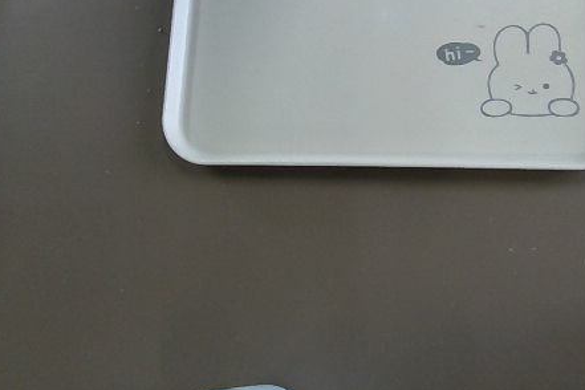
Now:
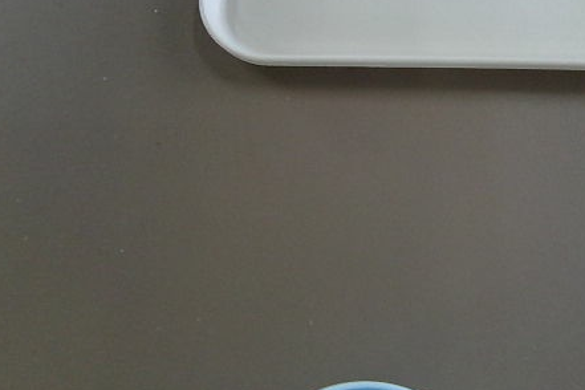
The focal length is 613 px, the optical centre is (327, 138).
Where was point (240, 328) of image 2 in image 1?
[192, 341]
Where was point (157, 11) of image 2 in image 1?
[138, 123]
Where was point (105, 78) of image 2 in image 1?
[107, 173]
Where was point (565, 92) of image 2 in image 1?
[407, 179]
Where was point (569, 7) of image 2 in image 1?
[414, 116]
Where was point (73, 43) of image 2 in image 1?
[86, 148]
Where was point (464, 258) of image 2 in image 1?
[333, 296]
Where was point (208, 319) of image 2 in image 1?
[173, 334]
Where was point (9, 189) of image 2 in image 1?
[51, 249]
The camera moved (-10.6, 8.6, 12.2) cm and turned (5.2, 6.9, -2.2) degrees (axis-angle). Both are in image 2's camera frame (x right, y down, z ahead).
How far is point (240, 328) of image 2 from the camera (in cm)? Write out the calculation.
In image 1: (192, 341)
Lens distortion: small
With the camera's turn undone = (192, 341) rotated by (-5.2, -6.9, 2.2) degrees = (96, 406)
Disparity in x = 96 − 240 = -144 px
Pixels from centre = 96 − 327 = -231 px
Depth = (focal length × move right − pixels from centre × move ahead) / disparity = (613 × (-10.6) − (-231) × 12.2) / (-144) = (-6497.8 − (-2818.2)) / (-144) = -3679.6 / (-144) = 25.6 cm
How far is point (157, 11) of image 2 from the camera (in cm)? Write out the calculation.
In image 1: (138, 123)
Lens distortion: small
With the camera's turn undone = (138, 123) rotated by (-5.2, -6.9, 2.2) degrees = (53, 170)
Disparity in y = 170 − 11 = 159 px
Pixels from centre = 170 − 138 = 32 px
Depth = (focal length × move down − pixels from centre × move ahead) / disparity = (613 × 8.6 − 32 × 12.2) / 159 = (5271.8 − 390.4) / 159 = 4881.4 / 159 = 30.7 cm
